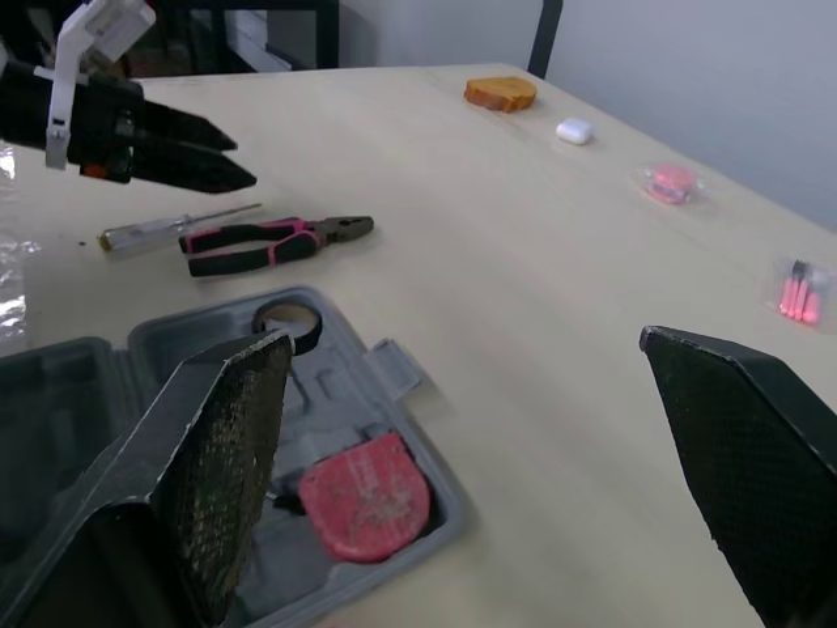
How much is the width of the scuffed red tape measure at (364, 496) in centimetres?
6 centimetres
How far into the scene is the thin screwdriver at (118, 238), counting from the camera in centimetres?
39 centimetres
